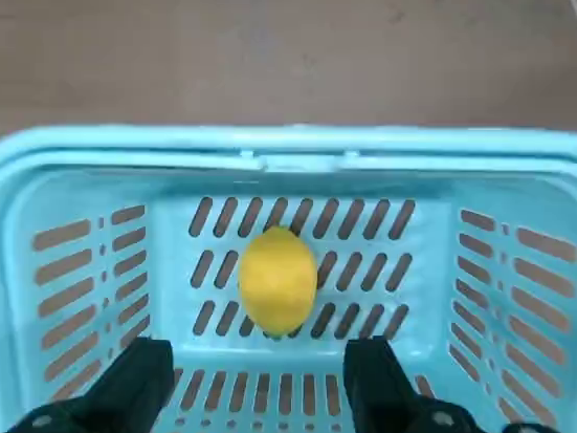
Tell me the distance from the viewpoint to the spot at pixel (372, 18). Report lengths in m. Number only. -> 0.327
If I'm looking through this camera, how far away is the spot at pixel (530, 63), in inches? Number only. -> 12.9
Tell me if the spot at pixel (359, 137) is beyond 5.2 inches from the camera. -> yep
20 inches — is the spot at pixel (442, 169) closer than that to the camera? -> yep
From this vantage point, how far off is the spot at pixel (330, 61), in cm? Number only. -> 33.4
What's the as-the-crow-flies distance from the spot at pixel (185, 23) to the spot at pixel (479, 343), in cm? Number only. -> 34.2
